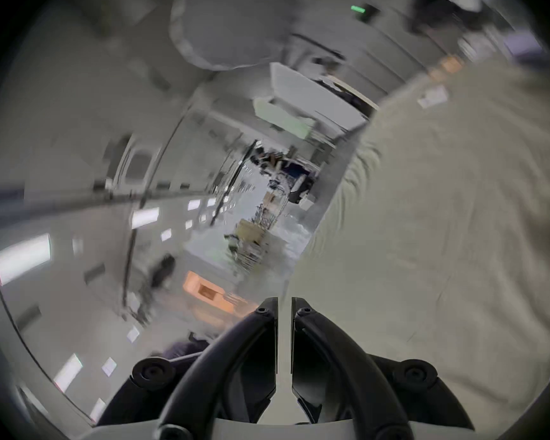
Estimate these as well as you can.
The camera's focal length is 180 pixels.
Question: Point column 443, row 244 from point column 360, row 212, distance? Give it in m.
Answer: about 0.382 m

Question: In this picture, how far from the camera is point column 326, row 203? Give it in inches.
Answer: about 99.9 in

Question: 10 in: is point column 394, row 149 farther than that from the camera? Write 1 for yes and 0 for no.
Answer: 1

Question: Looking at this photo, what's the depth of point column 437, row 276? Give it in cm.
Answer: about 23.3 cm

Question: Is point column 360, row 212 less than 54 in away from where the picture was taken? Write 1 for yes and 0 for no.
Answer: 1

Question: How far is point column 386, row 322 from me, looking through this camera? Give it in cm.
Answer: about 30.4 cm

